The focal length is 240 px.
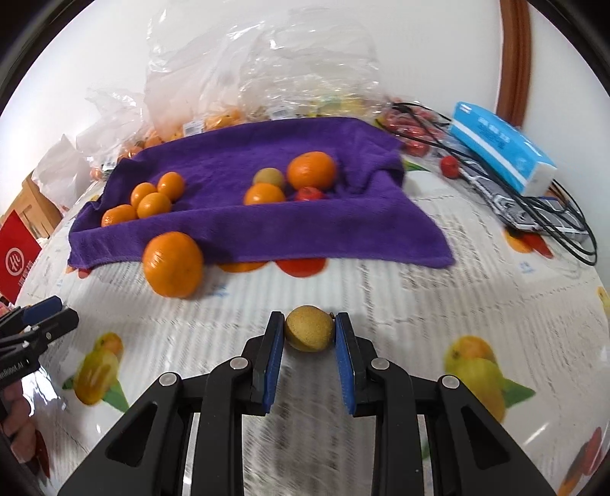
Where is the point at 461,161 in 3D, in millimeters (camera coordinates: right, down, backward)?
(184, -119, -224)

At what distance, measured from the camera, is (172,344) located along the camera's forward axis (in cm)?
12.2

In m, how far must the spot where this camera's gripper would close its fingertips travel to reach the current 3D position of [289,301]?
0.021

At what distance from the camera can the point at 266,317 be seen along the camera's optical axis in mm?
134

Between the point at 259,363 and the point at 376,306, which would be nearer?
the point at 259,363

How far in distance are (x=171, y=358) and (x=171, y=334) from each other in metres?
0.017

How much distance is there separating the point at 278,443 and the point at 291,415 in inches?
0.66

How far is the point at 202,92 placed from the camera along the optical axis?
10.63 inches

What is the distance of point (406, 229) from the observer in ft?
0.471

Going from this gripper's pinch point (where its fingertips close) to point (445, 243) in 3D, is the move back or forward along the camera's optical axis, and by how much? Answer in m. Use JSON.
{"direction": "forward", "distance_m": 0.021}

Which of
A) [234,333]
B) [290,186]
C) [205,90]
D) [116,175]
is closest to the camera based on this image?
[234,333]

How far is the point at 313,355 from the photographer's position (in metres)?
0.118

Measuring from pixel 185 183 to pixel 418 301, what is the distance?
267mm

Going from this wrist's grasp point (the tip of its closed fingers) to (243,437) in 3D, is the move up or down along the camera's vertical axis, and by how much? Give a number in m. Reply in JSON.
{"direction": "down", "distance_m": 0.049}

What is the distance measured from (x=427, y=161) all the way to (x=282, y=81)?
220 mm

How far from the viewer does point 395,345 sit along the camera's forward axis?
0.117 metres

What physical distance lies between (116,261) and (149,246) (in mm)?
93

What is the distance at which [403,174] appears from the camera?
0.177 metres

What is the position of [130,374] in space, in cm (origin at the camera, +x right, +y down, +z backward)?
(-11.6, 7.4, -10.5)

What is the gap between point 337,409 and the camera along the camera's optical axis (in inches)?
3.84

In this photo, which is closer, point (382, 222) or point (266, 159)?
point (382, 222)

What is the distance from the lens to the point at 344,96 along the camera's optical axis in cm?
24.5

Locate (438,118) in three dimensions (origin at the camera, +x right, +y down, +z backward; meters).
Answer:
(0.212, -0.231, -0.292)

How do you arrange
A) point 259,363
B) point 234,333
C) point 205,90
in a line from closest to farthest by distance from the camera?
1. point 259,363
2. point 234,333
3. point 205,90

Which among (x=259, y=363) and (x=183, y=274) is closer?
(x=259, y=363)

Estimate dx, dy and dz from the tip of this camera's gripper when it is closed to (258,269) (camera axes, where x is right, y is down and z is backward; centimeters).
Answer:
(-3.6, -3.0, -3.0)

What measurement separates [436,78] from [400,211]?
0.450m
